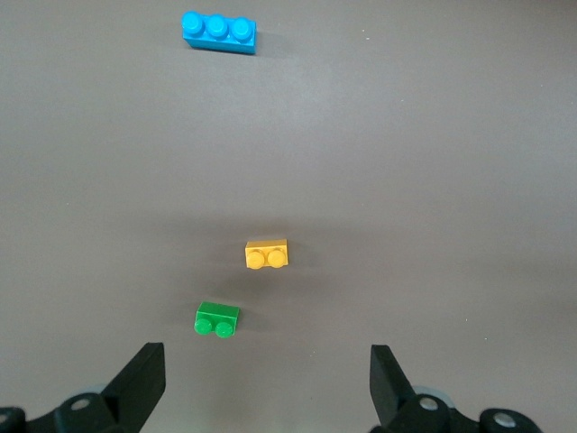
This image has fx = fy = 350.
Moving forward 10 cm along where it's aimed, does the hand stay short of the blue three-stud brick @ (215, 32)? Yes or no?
yes
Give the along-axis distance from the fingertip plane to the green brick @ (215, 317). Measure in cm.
36 cm
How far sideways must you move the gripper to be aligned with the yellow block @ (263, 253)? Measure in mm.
31 mm left
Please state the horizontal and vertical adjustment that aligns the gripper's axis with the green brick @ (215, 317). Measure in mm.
107 mm left, 118 mm down
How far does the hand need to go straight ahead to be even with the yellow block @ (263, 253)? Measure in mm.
349 mm
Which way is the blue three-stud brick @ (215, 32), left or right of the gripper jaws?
left
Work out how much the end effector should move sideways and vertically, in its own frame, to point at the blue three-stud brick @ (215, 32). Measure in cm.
9 cm left, 28 cm up
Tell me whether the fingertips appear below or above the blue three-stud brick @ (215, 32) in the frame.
below
